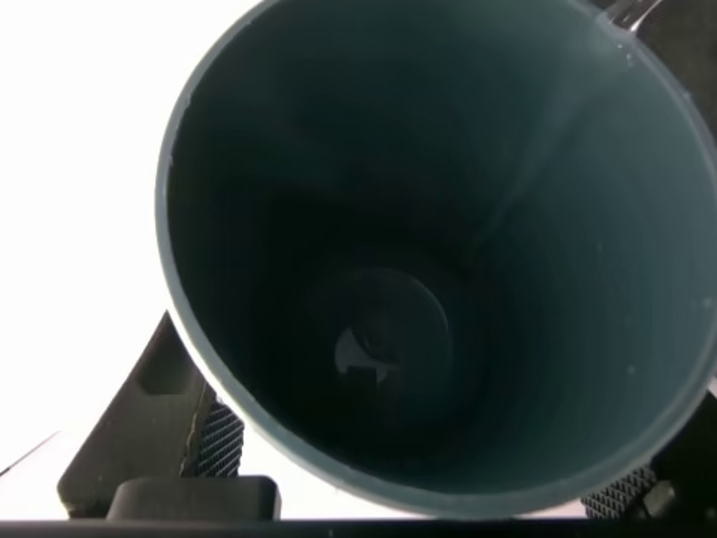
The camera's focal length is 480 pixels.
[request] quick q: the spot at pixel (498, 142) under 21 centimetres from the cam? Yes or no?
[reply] yes
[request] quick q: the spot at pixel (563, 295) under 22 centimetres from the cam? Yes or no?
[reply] yes
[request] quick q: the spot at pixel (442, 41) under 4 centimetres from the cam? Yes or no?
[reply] no
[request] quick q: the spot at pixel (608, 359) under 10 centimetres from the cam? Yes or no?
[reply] yes
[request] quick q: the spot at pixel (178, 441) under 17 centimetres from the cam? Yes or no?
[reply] yes
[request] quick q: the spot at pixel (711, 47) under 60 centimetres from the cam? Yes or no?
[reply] yes
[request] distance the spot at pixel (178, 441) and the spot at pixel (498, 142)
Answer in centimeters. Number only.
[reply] 8
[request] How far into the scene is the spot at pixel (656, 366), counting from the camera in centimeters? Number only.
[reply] 7
